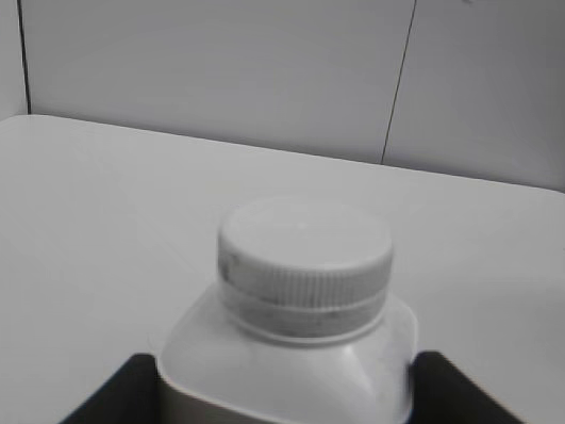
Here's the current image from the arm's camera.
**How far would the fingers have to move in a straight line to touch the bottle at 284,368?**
about 1.1 inches

